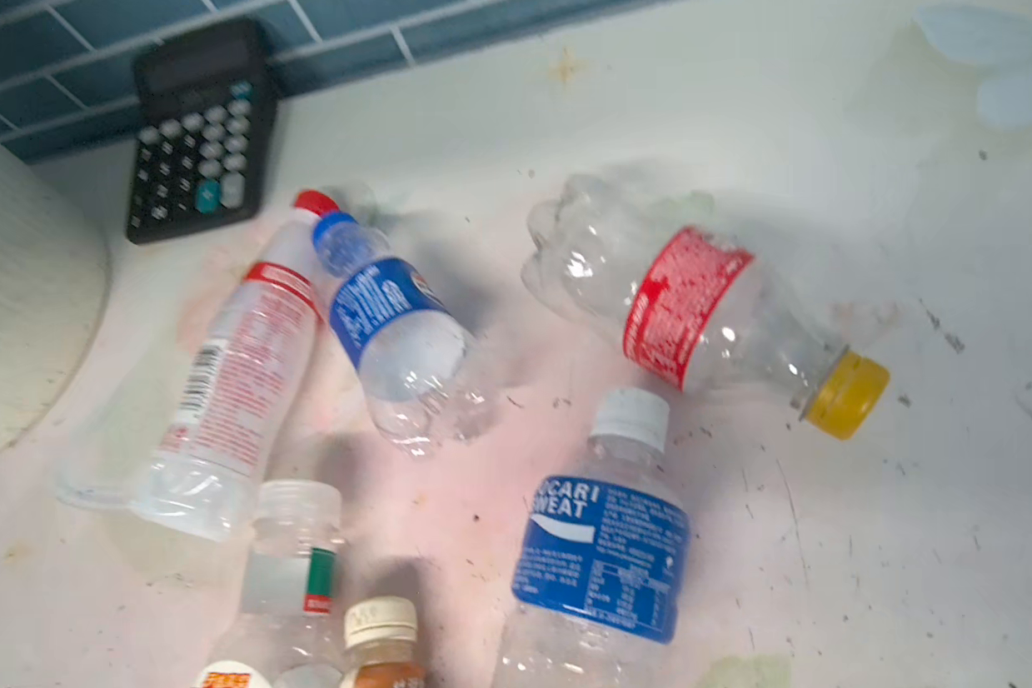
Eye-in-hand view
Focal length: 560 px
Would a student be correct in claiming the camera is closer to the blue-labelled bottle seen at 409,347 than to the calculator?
Yes

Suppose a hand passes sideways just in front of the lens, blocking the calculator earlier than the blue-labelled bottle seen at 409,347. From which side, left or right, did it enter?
Left

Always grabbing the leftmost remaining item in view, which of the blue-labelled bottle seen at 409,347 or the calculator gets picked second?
The blue-labelled bottle

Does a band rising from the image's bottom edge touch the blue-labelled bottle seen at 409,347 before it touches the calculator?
Yes

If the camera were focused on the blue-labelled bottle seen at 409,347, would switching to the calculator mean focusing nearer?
No

